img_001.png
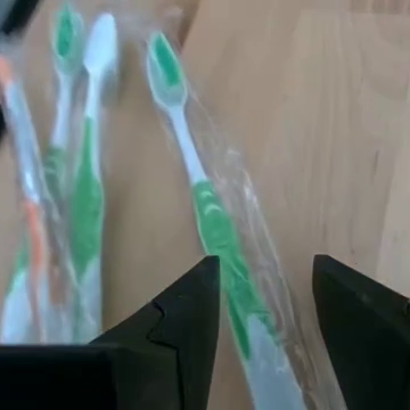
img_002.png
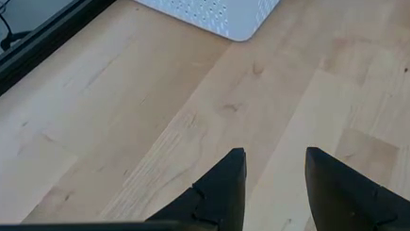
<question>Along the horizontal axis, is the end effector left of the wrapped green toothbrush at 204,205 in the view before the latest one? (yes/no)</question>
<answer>No.</answer>
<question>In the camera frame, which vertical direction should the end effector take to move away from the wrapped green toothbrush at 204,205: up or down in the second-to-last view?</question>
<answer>down</answer>
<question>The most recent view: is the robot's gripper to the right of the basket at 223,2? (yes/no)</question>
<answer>Yes.</answer>
